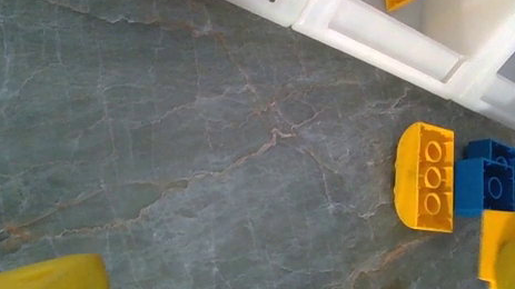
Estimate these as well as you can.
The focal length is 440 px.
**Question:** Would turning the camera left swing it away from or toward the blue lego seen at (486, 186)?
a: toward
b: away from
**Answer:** b

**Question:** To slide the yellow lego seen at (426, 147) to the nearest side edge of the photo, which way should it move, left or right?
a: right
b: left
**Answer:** a

